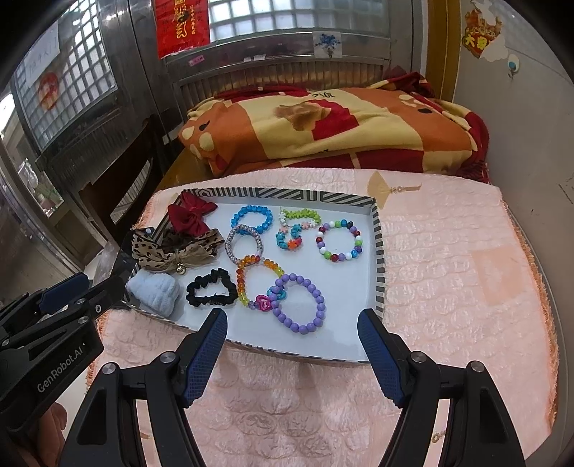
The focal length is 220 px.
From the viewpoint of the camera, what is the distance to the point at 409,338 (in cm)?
21.3

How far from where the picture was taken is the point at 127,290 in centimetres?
24.0

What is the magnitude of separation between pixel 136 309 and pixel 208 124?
33.1 centimetres

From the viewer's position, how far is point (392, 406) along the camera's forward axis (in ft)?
0.57

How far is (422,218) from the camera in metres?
0.31

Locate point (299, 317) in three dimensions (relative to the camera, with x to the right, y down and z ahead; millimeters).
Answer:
(12, 71, 243)

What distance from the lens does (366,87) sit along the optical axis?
0.48 m

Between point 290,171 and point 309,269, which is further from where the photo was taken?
point 290,171

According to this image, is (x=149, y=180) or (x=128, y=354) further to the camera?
(x=149, y=180)

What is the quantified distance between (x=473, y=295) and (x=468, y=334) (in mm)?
60

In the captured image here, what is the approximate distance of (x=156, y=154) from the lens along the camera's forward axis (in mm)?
585

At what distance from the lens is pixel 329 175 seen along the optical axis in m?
0.35

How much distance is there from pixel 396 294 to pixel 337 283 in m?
0.08

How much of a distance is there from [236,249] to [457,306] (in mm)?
318

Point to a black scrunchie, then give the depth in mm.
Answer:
[211,286], 275 mm

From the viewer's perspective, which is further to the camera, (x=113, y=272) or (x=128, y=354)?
(x=113, y=272)

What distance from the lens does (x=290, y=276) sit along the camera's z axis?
263mm

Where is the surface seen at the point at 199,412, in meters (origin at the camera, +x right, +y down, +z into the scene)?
(-0.100, 0.175, 0.185)
